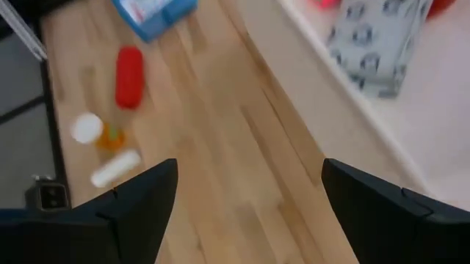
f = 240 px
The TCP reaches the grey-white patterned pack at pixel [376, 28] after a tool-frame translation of 18.4 cm to the right, 7.3 cm up and 25.7 cm forward.
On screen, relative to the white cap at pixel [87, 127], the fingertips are lower.
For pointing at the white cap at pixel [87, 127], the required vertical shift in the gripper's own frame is down.
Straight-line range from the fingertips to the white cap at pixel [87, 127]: 33.6 cm.
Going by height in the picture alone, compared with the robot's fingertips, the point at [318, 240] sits lower.
